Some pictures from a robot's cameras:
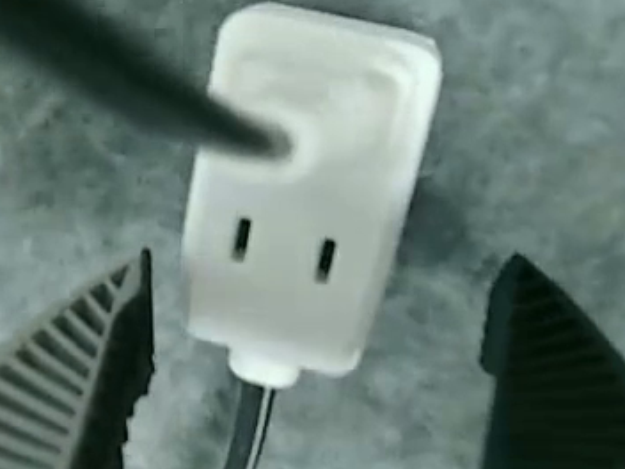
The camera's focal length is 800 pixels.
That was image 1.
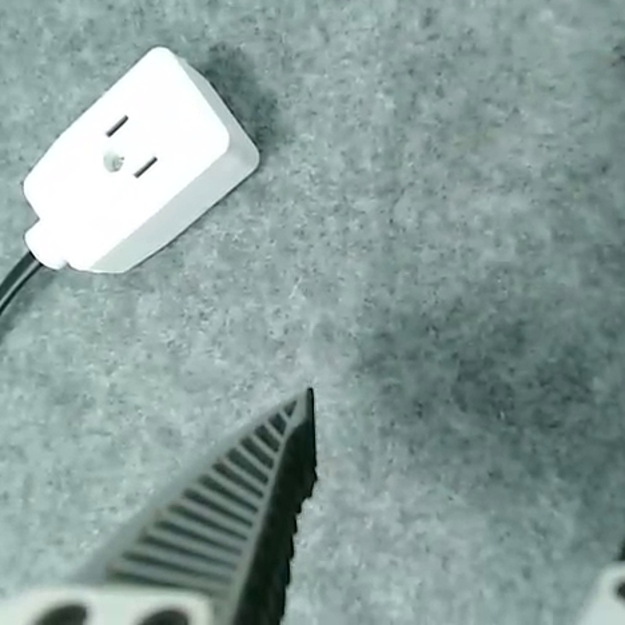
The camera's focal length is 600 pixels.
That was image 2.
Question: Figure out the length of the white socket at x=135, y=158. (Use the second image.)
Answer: 48 mm

